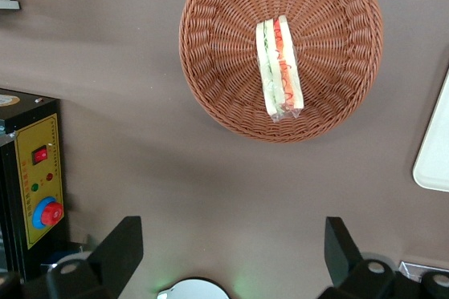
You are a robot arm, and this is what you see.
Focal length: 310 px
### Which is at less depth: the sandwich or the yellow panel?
sandwich

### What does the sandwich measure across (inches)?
1.9

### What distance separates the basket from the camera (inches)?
19.2

